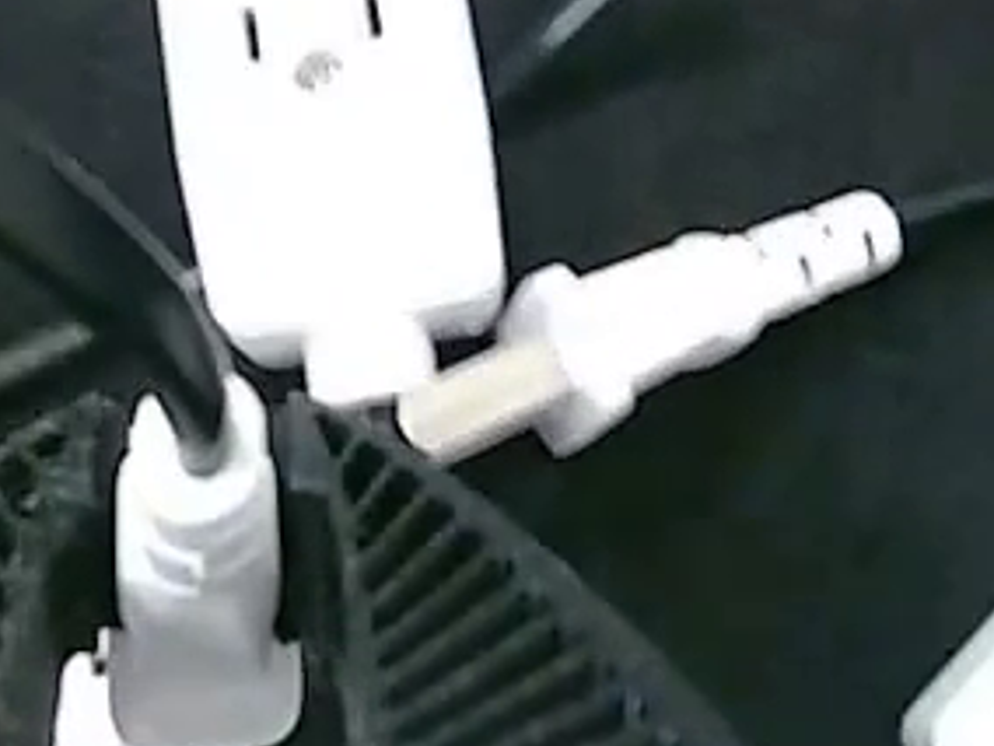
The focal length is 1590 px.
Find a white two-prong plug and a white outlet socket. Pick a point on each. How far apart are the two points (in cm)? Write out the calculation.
White two-prong plug: pixel (197, 621), depth ≈ 12.0 cm
White outlet socket: pixel (323, 96), depth ≈ 15.3 cm
Gap in the image plane ≈ 4.4 cm
Depth gap = 15.3 - 12.0 = 3.3 cm
Distance = √(gap in the image plane² + depth gap²) = √(4.4² + 3.3²) = 5.5 cm
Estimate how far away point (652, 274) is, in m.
0.15
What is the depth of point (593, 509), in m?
0.16
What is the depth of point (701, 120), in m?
0.17
